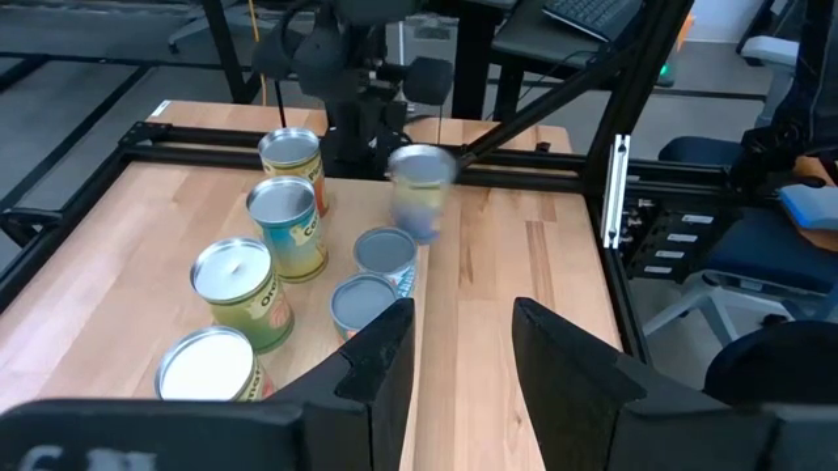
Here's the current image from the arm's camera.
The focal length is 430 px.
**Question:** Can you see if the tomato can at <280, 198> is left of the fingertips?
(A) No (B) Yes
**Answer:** B

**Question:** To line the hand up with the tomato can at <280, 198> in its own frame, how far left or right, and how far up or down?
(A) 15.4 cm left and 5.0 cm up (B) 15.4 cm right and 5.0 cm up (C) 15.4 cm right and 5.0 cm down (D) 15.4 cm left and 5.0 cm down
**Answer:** D

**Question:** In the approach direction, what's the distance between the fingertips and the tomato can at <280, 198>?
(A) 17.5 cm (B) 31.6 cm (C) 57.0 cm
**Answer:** B

